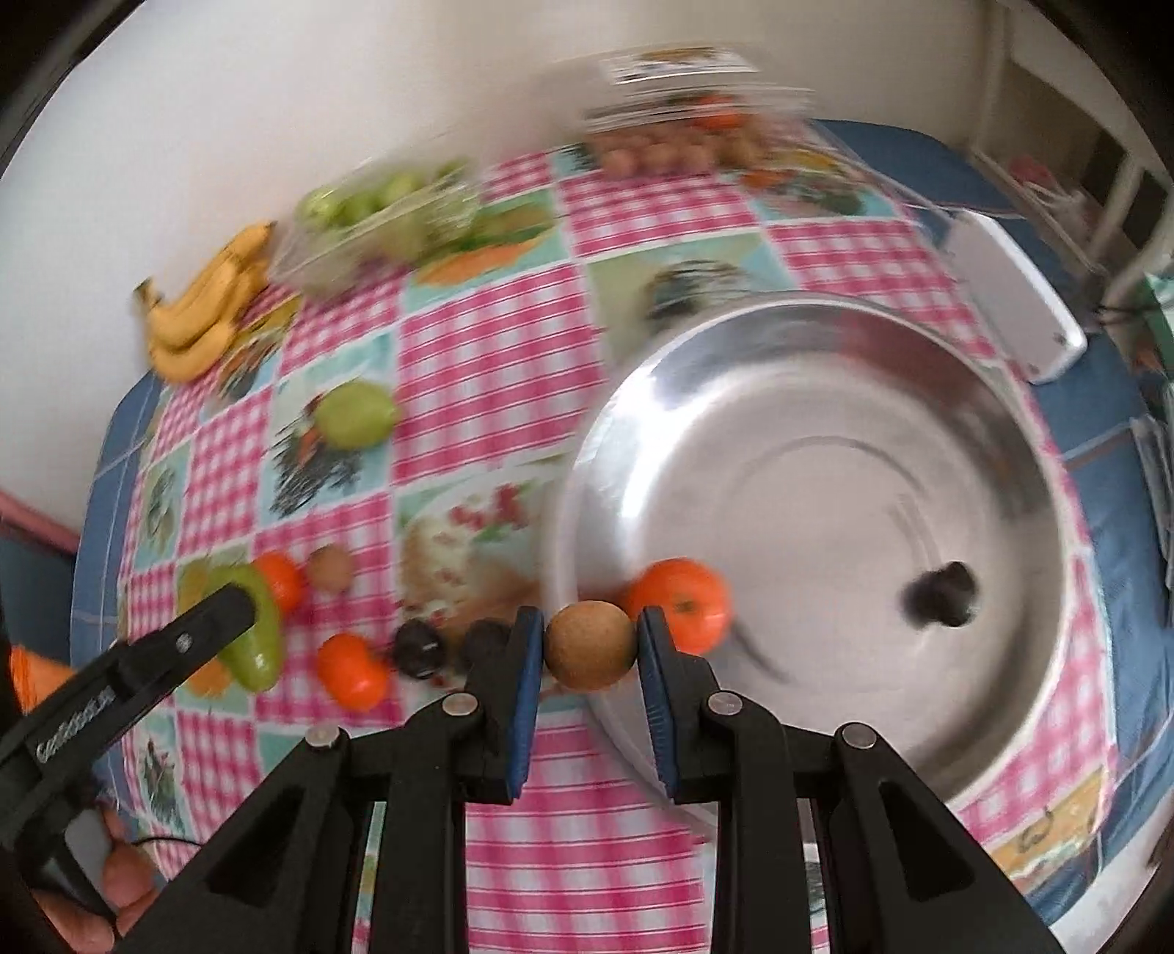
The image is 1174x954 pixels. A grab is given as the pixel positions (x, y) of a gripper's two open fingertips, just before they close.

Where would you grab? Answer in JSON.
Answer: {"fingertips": [[365, 613], [373, 729]]}

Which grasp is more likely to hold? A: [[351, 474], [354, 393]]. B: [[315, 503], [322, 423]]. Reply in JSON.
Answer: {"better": "A", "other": "slips"}

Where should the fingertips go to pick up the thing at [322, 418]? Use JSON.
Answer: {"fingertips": [[361, 482], [374, 376]]}

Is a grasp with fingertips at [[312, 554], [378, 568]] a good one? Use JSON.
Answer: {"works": true}

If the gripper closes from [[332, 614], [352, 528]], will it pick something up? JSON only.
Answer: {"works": true}

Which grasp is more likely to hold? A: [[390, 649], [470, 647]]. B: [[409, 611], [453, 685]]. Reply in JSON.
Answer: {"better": "B", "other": "blocked"}

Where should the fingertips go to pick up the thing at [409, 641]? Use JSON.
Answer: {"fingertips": [[427, 702], [428, 597]]}

